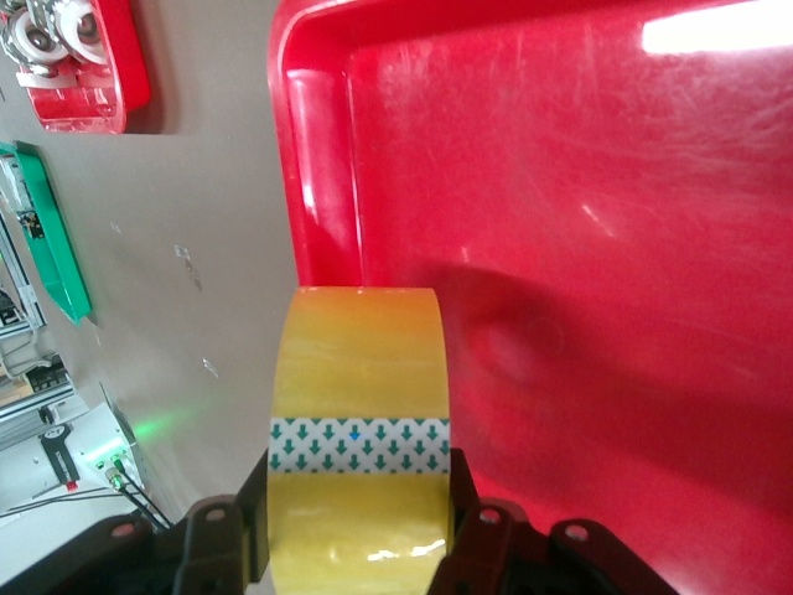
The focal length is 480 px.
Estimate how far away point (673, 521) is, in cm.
18.1
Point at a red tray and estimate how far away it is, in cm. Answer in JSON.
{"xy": [560, 166], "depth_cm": 16.7}
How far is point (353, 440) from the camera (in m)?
0.11
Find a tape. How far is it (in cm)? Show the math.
Location: (359, 422)
Endpoints: (270, 441), (447, 441)
Span in the image = 447 − 270 = 177 px
Actual span ≈ 4.1 cm
Distance from the camera = focal length × actual span ÷ span in the image = 480 × 4.1 ÷ 177 = 11.1 cm
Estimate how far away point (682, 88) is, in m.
0.13
